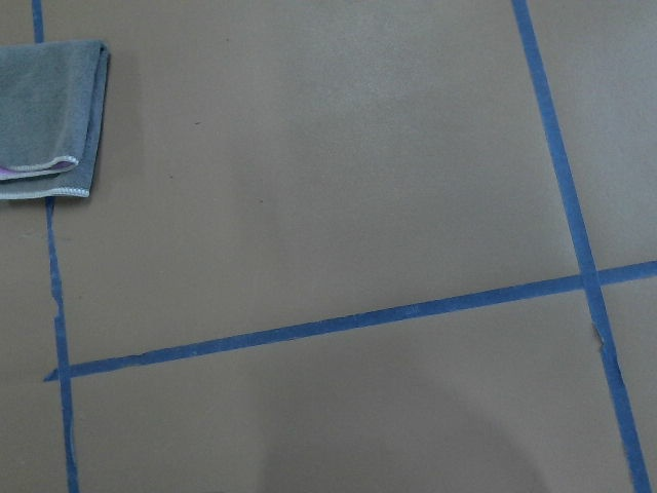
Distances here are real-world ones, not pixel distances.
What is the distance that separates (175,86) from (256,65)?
7.1cm

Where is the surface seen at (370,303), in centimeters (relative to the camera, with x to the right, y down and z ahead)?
(2.9, 4.3, 34.5)

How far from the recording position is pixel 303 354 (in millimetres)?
349

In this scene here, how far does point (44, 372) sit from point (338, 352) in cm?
24.2

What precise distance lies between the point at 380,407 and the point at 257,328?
4.20 inches

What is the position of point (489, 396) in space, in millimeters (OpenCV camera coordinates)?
(108, 103, 323)

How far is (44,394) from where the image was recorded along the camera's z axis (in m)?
0.382

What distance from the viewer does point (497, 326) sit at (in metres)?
0.328

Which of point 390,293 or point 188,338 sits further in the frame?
point 188,338

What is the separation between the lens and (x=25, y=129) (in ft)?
1.310

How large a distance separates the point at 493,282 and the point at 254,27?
27.6 centimetres

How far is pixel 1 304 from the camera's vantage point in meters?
0.399

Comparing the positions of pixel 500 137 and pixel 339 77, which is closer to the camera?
pixel 500 137

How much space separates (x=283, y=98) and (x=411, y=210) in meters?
0.135

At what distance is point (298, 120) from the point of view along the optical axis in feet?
1.221

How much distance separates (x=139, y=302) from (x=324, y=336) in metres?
0.152

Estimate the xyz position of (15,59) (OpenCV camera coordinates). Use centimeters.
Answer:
(-26.9, -15.9, 40.5)

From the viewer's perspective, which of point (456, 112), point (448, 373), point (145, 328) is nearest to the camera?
point (448, 373)

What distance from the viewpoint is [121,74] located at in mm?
406

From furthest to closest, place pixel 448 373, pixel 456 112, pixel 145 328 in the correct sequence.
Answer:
1. pixel 145 328
2. pixel 456 112
3. pixel 448 373

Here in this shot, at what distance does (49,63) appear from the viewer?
400 mm

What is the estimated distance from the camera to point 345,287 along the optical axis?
350 millimetres

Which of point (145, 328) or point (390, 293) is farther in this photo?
point (145, 328)
